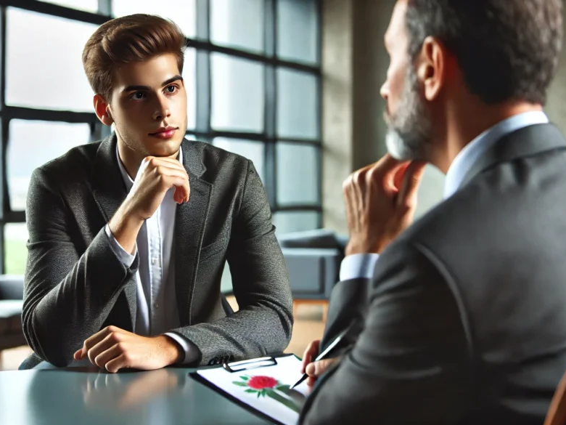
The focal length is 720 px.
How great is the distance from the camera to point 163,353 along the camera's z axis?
1.51m

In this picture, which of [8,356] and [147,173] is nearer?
[147,173]

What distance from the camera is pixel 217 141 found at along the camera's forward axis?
8.02m

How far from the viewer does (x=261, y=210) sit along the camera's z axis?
201 centimetres

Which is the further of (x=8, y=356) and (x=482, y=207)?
(x=8, y=356)

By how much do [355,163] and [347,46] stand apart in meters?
1.55

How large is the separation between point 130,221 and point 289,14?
8.10 meters

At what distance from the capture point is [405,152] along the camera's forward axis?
40.3 inches

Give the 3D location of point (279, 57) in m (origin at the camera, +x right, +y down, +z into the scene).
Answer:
(-0.04, -1.95, 9.13)

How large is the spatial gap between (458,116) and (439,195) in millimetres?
8571

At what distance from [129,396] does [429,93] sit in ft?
2.46

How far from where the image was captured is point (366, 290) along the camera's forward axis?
3.40 ft

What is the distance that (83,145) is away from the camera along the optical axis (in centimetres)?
207

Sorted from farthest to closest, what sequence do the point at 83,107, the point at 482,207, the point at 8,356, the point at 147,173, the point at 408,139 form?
the point at 83,107 > the point at 8,356 > the point at 147,173 > the point at 408,139 > the point at 482,207

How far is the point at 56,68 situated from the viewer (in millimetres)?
6318

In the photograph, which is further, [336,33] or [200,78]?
[336,33]

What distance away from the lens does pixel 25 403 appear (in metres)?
1.26

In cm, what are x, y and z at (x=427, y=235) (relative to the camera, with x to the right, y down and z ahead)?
(16, 2, 78)

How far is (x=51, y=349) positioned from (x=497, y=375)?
1212 millimetres

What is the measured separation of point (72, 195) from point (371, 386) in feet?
4.14

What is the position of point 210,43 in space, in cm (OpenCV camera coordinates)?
(-79, -183, 785)

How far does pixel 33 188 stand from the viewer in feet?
6.17

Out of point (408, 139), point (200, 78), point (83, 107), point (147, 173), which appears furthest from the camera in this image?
point (200, 78)
